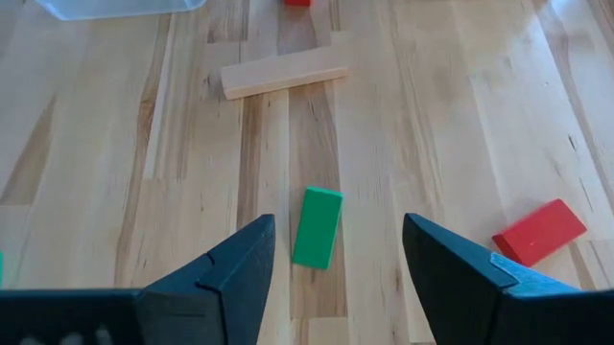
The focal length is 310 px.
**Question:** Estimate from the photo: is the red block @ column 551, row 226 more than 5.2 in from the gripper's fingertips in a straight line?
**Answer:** Yes

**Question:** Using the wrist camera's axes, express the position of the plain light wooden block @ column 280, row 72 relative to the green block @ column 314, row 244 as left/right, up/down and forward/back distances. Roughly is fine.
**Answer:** 1 in left, 6 in up, 2 in forward

